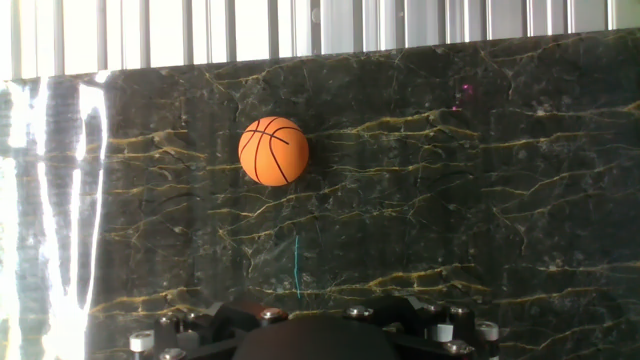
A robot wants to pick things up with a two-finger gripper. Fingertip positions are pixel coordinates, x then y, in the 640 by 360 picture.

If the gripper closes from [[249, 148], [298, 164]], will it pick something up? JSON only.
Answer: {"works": false, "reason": "too_narrow"}

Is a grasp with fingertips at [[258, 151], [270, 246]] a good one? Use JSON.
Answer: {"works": false, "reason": "finger_hits_object"}

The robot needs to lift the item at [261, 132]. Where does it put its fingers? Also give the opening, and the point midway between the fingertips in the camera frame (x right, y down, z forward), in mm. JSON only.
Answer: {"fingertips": [[249, 190], [302, 115]], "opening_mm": 80, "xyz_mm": [-41, -20, 396]}

